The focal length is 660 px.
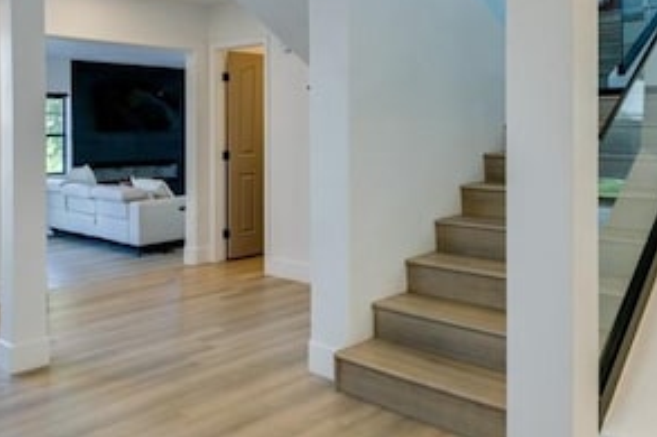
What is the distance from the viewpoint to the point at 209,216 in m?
6.80

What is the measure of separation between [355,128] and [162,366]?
1.74 meters

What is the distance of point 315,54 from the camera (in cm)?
359

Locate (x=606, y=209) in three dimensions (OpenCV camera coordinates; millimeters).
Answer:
(1118, -41, 2559)

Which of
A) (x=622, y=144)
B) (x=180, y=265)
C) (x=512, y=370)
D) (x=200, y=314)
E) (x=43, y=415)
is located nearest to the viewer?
(x=512, y=370)

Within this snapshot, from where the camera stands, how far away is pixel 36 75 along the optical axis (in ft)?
12.2

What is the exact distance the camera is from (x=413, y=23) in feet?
12.4

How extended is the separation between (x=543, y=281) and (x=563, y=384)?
0.26m

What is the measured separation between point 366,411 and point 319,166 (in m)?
1.27

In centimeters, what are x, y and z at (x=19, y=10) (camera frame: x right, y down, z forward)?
(-169, -116, 362)

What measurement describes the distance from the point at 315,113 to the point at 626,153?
1646 mm

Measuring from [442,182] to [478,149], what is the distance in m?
0.46

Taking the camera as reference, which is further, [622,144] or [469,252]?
[469,252]

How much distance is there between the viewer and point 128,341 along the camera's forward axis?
14.4 ft

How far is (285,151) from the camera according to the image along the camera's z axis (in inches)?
241

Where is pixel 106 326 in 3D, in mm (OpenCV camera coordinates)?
(-1493, 698, 4763)

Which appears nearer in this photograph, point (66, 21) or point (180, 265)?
point (66, 21)

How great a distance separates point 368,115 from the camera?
3547 mm

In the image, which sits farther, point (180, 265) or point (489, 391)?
point (180, 265)

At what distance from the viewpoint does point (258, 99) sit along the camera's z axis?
7.16 metres

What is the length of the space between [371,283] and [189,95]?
148 inches

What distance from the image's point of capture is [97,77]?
37.0 ft

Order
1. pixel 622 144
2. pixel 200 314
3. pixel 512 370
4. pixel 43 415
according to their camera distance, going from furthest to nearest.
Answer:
pixel 200 314
pixel 43 415
pixel 622 144
pixel 512 370
